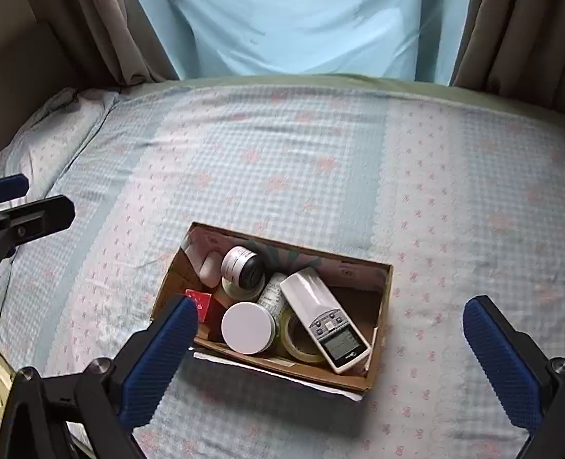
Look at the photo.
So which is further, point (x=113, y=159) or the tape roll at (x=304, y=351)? point (x=113, y=159)
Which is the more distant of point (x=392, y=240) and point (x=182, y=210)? point (x=182, y=210)
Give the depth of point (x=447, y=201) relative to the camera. 494 millimeters
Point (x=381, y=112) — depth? 652 millimeters
